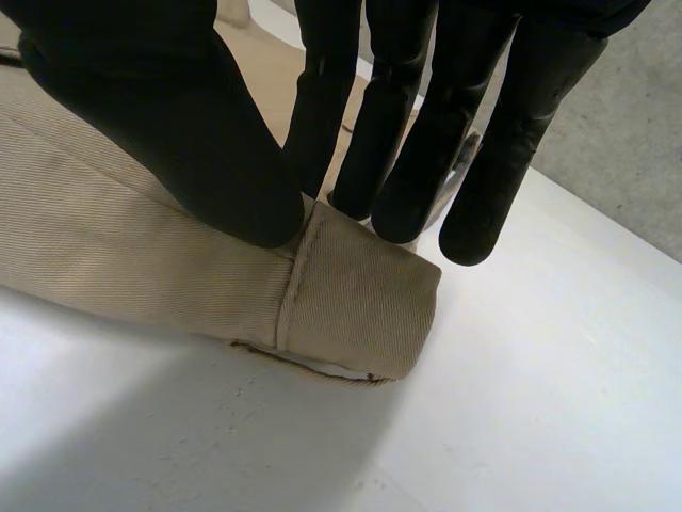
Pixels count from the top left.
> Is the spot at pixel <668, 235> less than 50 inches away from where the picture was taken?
yes
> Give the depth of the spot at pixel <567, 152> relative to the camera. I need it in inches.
About 21.7 inches from the camera.
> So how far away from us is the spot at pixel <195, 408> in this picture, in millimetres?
Depth: 124 millimetres.
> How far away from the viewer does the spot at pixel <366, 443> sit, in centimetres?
14.1 centimetres, roughly.
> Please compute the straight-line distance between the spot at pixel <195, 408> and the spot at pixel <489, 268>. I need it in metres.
It comes to 0.205 metres.
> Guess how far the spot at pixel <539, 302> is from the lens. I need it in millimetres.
About 264 millimetres.
